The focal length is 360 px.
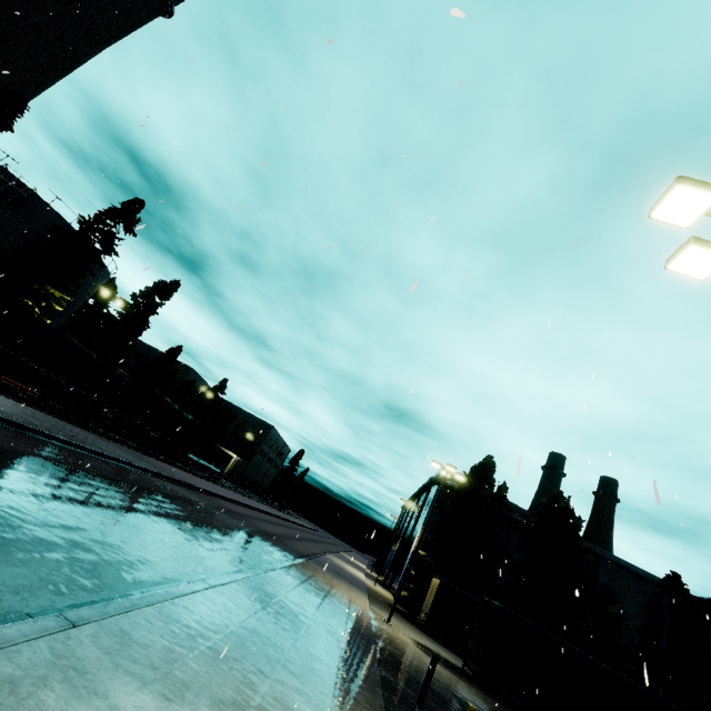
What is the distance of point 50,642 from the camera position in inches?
170

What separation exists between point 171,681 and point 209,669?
98 cm

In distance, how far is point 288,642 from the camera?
342 inches

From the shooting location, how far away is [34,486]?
990 cm

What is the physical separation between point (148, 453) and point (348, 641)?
30.2m

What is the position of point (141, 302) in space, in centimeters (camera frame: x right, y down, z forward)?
(-2446, -603, 4066)

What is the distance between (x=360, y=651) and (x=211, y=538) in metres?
8.44

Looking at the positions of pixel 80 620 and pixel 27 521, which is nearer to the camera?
pixel 80 620

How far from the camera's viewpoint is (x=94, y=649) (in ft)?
15.2

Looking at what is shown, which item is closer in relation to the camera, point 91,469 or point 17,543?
point 17,543

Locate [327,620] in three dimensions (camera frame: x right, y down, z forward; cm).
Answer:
(-103, 959, 1287)

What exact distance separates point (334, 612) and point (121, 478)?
12.1 m

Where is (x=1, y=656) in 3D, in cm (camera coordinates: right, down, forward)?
(-373, 317, 375)

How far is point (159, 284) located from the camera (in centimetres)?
4138

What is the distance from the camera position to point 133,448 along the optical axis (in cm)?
3203

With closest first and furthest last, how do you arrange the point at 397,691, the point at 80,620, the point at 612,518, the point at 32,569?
the point at 80,620 → the point at 32,569 → the point at 397,691 → the point at 612,518

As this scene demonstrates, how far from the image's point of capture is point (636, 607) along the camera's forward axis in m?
40.2

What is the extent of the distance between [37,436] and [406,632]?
22458mm

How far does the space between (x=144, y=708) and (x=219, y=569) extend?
913cm

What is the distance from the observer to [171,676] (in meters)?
5.01

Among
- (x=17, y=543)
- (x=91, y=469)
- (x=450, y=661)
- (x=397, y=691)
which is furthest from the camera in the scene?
(x=450, y=661)

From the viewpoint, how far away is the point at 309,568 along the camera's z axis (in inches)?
902

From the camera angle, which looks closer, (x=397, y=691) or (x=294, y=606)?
(x=397, y=691)
